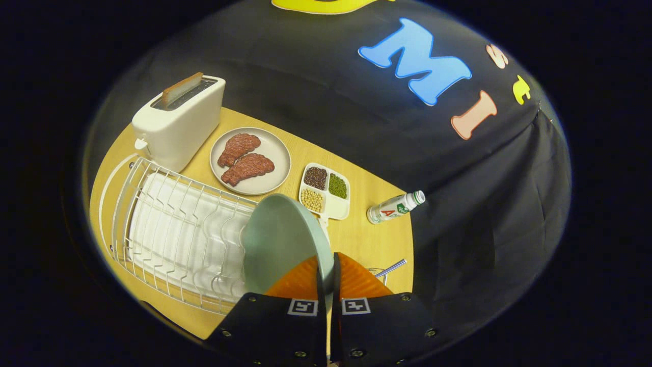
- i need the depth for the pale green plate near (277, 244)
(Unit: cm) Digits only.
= 19.6
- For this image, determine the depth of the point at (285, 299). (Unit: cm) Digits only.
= 6.7
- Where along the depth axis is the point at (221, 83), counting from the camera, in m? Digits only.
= 0.213
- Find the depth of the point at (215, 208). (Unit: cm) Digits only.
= 26.2
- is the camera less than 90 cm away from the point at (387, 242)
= Yes
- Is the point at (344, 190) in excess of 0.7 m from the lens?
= No
